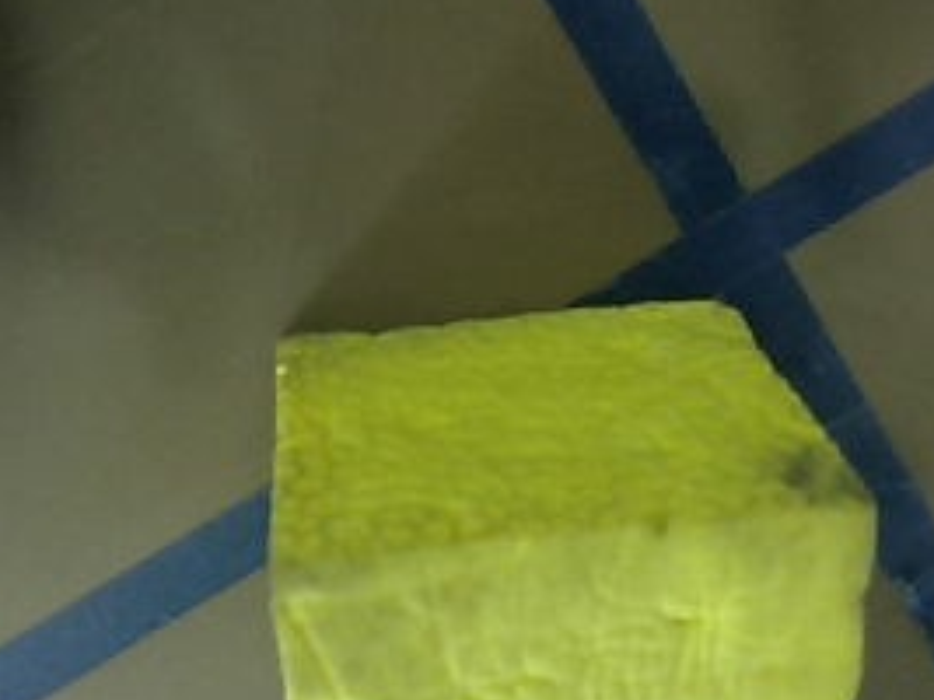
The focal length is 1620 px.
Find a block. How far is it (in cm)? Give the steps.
Pixel: (571, 540)
Endpoints: (281, 663), (858, 663)
Size in pixels = 858 - 281 = 577 px
Physical size ≈ 5.8 cm
Distance = focal length × physical size / size in pixels = 1620 × 5.8 / 577 = 16.3 cm
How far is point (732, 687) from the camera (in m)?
0.163
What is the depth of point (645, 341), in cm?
20.1
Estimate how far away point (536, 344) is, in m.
0.203
